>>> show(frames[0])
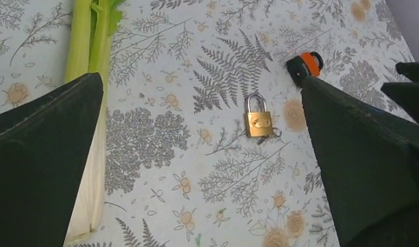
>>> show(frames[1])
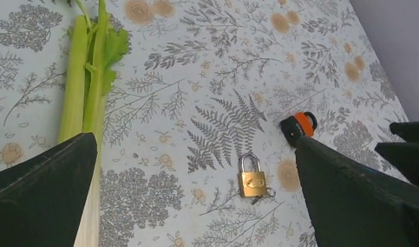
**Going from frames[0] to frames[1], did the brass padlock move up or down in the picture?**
Down.

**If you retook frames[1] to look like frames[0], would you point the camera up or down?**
Down.

